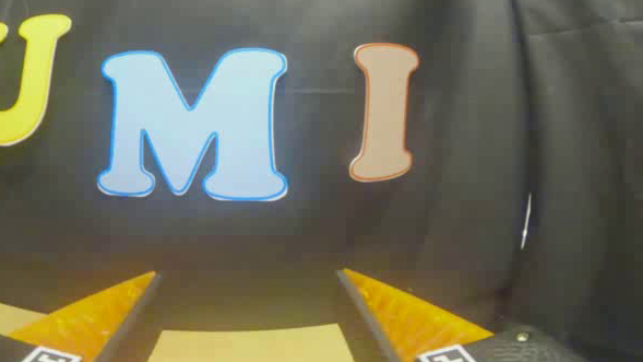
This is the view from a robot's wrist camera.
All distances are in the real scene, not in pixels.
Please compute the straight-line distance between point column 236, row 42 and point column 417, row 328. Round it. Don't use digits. Eighty centimetres
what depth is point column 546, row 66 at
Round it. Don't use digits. Seventy-four centimetres
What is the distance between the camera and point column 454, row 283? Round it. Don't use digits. Seventy-eight centimetres
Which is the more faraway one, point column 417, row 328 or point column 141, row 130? Point column 141, row 130
